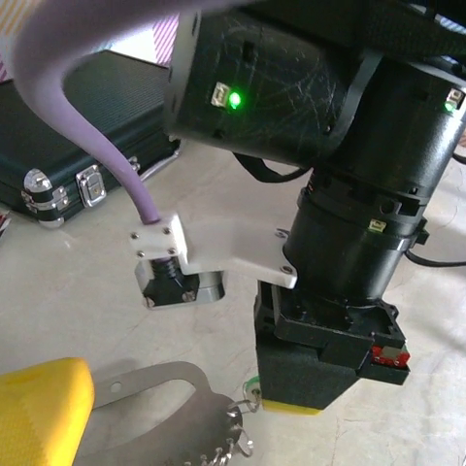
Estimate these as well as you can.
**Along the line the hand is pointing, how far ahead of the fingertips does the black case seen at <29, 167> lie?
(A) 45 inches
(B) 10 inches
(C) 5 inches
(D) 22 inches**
B

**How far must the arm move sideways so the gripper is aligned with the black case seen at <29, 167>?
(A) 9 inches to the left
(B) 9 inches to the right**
A

